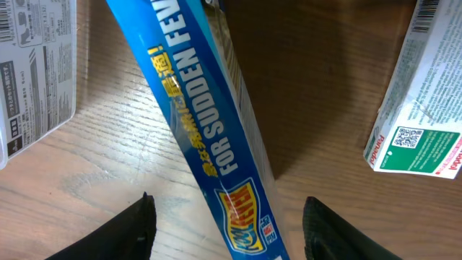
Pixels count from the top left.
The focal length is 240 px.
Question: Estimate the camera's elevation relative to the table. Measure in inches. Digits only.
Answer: 6.5

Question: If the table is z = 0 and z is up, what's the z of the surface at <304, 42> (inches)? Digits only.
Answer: 0.0

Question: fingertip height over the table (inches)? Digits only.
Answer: 3.8

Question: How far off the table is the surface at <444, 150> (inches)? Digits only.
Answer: 1.2

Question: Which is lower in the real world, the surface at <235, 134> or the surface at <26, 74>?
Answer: surface at <26, 74>

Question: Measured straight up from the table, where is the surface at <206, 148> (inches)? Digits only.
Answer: 4.2

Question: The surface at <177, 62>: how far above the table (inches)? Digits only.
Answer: 4.2

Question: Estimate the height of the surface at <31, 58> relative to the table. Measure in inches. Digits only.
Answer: 1.9

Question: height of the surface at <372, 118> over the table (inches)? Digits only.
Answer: 0.0

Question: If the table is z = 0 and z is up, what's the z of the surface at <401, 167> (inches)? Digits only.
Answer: 1.1

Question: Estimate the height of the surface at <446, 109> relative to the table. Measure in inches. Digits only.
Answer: 1.2

